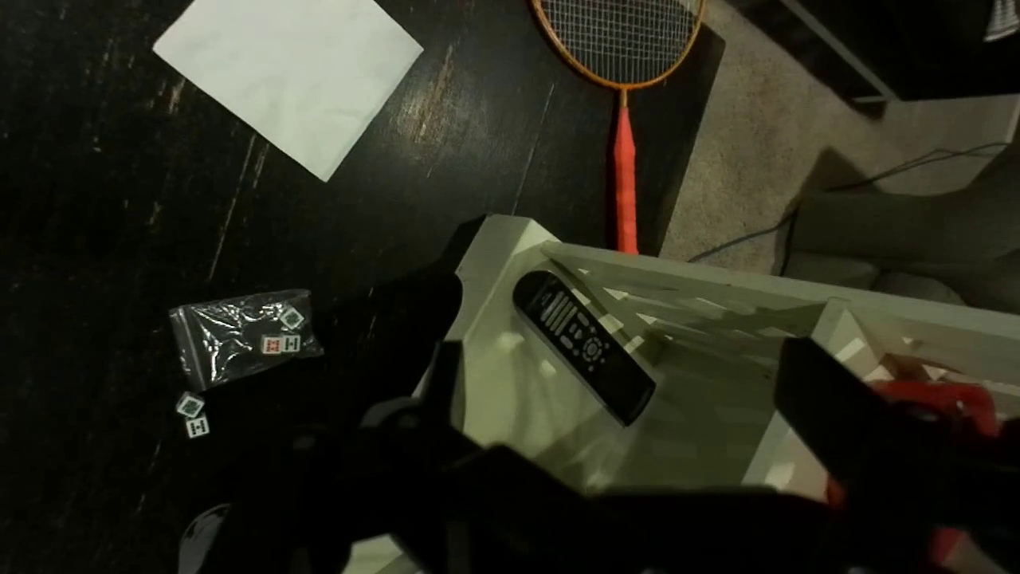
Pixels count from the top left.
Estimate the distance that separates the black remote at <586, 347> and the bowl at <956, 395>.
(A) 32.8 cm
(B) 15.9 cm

(A)

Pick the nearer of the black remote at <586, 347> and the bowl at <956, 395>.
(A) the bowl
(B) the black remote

(A)

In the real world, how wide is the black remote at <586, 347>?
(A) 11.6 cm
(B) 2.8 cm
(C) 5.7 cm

(C)

